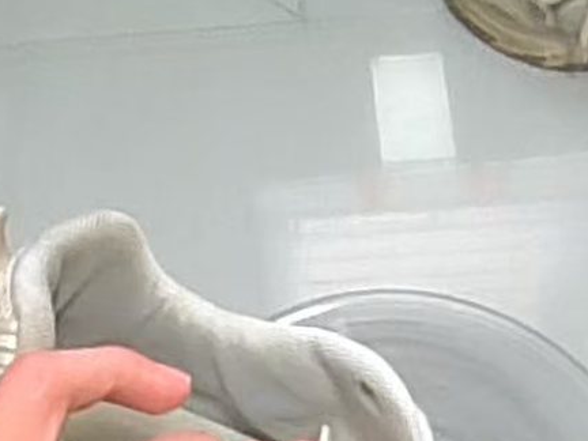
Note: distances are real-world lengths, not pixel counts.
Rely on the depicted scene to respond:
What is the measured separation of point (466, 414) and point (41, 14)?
478mm

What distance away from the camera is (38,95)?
887 millimetres

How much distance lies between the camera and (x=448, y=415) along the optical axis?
808 mm

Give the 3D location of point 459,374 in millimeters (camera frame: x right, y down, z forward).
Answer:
(120, 111, 803)

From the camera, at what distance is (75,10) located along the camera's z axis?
920mm

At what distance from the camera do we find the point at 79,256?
0.919 feet

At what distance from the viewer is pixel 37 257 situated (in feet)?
0.894

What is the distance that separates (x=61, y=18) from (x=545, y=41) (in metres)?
0.405

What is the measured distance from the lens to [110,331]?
312 millimetres

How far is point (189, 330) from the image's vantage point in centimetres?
30.8

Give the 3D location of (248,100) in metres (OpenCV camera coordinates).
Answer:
(-0.039, -0.102, 0.913)

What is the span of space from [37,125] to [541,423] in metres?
0.450

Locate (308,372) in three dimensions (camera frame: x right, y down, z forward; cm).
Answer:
(0.4, 4.1, 29.9)

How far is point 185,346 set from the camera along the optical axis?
31.0 cm

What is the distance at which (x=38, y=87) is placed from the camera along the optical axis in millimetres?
891
